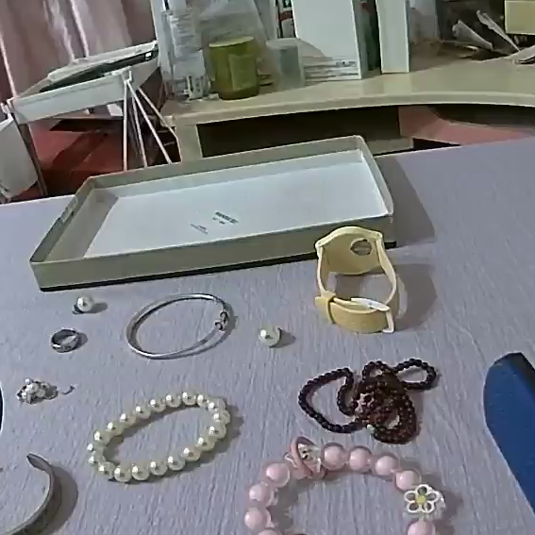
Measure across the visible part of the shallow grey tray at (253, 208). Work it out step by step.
Physical span ≈ 31.6 cm
Edge pixels: (42, 239), (387, 188)
Apparent span = √((387 − 42)² + (239 − 188)²) = 349 px
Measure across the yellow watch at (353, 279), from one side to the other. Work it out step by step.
Physical span ≈ 5.7 cm
Edge pixels: (317, 279), (398, 280)
Apparent span = √((398 − 317)² + (280 − 279)²) = 81 px
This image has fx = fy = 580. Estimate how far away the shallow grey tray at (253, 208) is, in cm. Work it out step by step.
Distance = focal length × physical span ÷ apparent span = 580 × 31.6 ÷ 349 = 52.5 cm
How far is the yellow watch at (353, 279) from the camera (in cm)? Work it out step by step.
Distance = focal length × physical span ÷ apparent span = 580 × 5.7 ÷ 81 = 40.8 cm
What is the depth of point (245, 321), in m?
0.38
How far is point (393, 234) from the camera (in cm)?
43.1
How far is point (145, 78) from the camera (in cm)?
93.1
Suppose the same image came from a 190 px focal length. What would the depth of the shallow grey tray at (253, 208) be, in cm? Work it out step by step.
Distance = focal length × physical span ÷ apparent span = 190 × 31.6 ÷ 349 = 17.2 cm
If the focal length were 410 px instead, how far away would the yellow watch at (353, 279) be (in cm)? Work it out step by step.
Distance = focal length × physical span ÷ apparent span = 410 × 5.7 ÷ 81 = 28.9 cm
